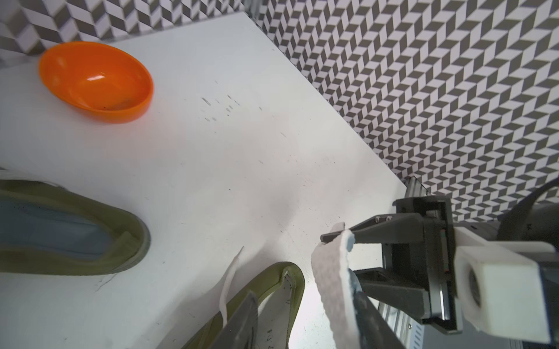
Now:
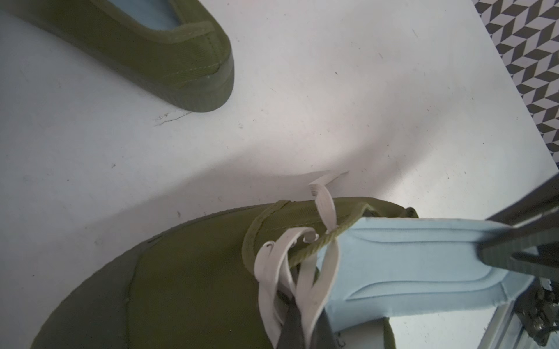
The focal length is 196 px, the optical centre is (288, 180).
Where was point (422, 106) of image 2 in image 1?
[298, 184]
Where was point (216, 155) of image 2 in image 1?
[148, 292]
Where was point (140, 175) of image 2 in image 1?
[89, 336]
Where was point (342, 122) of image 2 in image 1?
[241, 222]
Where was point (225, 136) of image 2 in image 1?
[152, 275]
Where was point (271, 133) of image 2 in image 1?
[188, 255]
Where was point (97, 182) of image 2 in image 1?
out of view
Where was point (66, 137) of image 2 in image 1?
[20, 337]
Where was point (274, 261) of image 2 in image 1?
out of view
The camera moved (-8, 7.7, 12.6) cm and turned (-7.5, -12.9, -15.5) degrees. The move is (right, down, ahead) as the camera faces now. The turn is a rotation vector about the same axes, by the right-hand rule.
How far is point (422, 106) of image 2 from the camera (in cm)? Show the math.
Same point in image 1: (298, 184)
Lens distortion: small
Without the rotation = (298, 184) rotated by (7.5, 12.9, 15.5) degrees = (345, 167)
Disparity in x = 345 − 422 = -77 px
Pixels from centre = 345 − 288 = 57 px
Depth = (focal length × move right − pixels from centre × move ahead) / disparity = (196 × (-8) − 57 × 12.6) / (-77) = (-1568 − 718.2) / (-77) = -2286.2 / (-77) = 29.7 cm
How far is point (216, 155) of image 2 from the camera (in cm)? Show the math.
Same point in image 1: (148, 292)
Lens distortion: small, but non-square pixels can throw off triangulation
Estimated depth ≈ 18.2 cm
